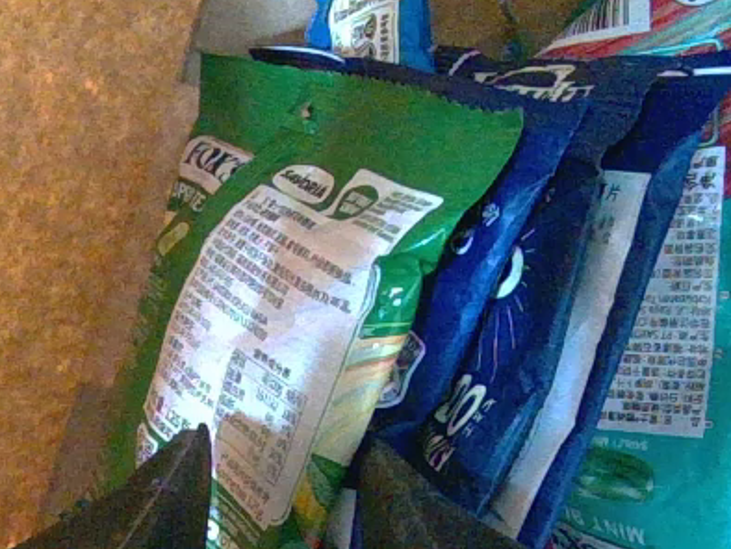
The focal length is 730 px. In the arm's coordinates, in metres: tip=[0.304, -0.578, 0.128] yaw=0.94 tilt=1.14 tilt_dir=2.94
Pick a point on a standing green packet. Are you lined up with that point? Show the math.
Standing green packet: at (305, 284)
Spot straight below the gripper: (298, 455)
Error right in the picture ≈ -0.001 m
Error up in the picture ≈ 0.037 m
Picture right, in the arm's axes = (cos(yaw), sin(yaw)) = (cos(0.94), sin(0.94)) = (0.590, 0.808)
Picture up, in the arm's axes = (-sin(yaw), cos(yaw)) = (-0.808, 0.590)
Move = error right × picture right + error up × picture up = -0.001 × (0.590, 0.808) + 0.037 × (-0.808, 0.590) = (-0.030, 0.021) m
Target = tip + move = (0.304, -0.578) + (-0.030, 0.021) = (0.274, -0.557) m
Length of the move = √((-0.030)² + 0.021²) = 0.037 m
Lined up (within 0.02 m)? 0.037 ≥ 0.02, so no
